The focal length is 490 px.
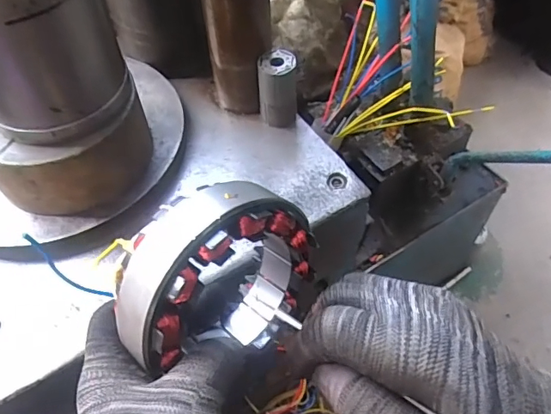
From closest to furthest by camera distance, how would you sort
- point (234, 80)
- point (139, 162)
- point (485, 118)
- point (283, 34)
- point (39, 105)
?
point (39, 105) → point (139, 162) → point (234, 80) → point (283, 34) → point (485, 118)

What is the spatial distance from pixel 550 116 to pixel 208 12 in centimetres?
99.4

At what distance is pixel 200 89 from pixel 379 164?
0.234 metres

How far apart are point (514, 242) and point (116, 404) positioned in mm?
884

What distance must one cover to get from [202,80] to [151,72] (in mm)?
59

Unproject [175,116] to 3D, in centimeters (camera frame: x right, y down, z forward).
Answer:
(-10.4, -9.4, 50.6)

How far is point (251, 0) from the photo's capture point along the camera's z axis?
443 millimetres

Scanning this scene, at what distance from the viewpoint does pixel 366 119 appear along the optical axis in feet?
2.034

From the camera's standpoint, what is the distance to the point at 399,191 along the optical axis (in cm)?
63.3

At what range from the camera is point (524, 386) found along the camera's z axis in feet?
0.760

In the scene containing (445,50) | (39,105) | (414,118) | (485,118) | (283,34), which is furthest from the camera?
(485,118)

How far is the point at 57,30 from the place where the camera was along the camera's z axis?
348 mm

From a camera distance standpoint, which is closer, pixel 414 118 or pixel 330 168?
pixel 330 168

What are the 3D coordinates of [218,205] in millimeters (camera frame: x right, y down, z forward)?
(-28, -1, 242)

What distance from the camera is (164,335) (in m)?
0.228

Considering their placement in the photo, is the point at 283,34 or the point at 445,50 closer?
the point at 283,34

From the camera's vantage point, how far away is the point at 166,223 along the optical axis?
24.4 centimetres

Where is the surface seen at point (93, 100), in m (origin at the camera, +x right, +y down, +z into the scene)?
(-0.148, -0.086, 0.394)

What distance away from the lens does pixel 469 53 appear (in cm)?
125.8

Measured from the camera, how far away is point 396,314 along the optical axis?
233mm

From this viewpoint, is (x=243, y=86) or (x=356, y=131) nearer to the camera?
(x=243, y=86)

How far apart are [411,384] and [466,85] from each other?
1.145 metres

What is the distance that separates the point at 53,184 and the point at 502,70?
116.8 cm
